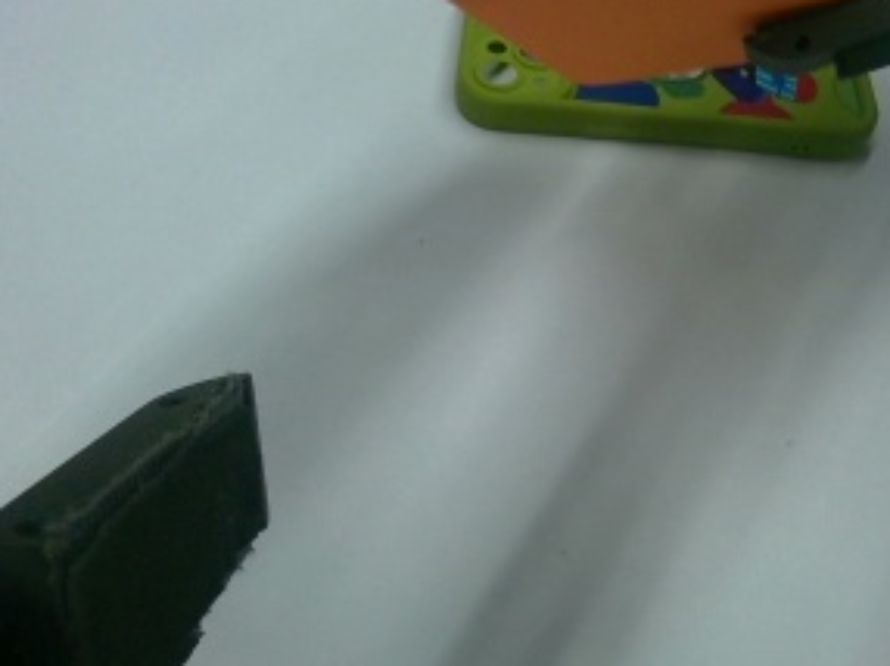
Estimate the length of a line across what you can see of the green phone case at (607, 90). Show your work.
Real size ≈ 14.9 cm
Edges: (455, 69), (874, 128)
Size in pixels = √((874 - 455)² + (128 - 69)²) = 423 px
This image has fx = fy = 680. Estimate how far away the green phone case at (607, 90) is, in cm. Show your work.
Depth = focal length × real size / size in pixels = 680 × 14.9 / 423 = 24.0 cm
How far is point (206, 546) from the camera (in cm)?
7.4
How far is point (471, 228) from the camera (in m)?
0.220
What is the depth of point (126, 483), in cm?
6.3
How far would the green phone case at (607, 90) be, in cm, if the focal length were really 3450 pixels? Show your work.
Depth = focal length × real size / size in pixels = 3450 × 14.9 / 423 = 121.5 cm
